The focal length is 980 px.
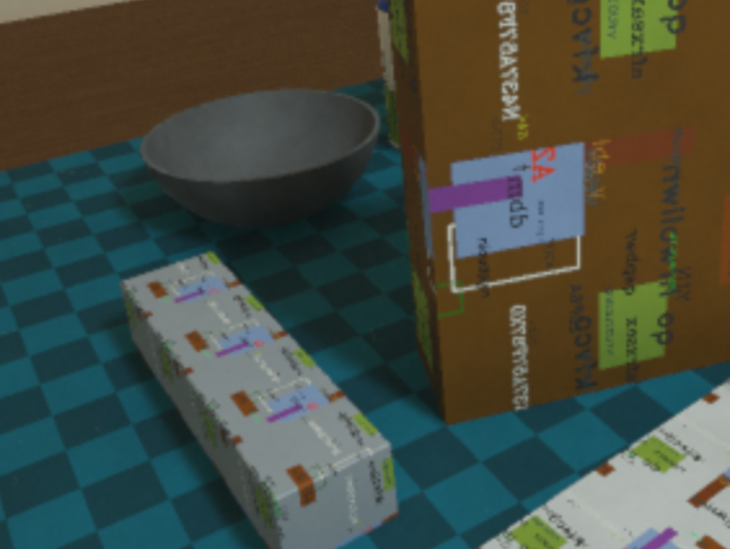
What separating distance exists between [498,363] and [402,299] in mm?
114

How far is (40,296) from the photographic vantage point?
57.8 cm

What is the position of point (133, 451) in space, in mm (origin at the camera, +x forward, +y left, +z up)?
(454, 98, -75)

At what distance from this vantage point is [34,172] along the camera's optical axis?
0.731 m

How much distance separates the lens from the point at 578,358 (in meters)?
0.436

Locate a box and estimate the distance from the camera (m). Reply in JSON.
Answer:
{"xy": [262, 410], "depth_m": 0.408}

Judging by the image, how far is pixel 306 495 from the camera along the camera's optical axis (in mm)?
371

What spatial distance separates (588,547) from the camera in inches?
13.94

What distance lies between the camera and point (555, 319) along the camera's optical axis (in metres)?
0.423

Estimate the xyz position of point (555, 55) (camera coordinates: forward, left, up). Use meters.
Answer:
(0.362, -0.072, 0.083)

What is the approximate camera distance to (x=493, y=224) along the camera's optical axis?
0.394m

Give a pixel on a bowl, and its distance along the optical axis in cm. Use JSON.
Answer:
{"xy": [262, 148], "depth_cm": 68.4}

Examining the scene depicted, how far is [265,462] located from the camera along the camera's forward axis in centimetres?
38.1
